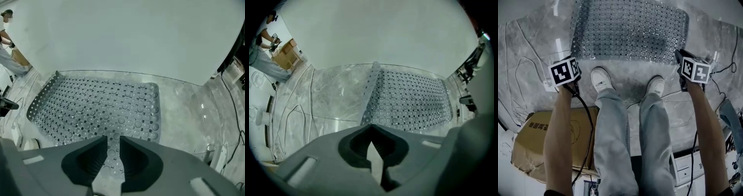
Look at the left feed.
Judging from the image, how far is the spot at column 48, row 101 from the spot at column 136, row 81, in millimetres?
Approx. 485 millimetres.

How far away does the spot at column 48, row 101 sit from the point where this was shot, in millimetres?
Approx. 293 millimetres.

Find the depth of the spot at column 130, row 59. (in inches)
Approx. 12 inches.

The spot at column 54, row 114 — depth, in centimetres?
Approx. 25 centimetres.

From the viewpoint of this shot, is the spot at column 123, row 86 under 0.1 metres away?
Nope.

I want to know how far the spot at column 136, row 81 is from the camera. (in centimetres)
Approx. 33 centimetres.

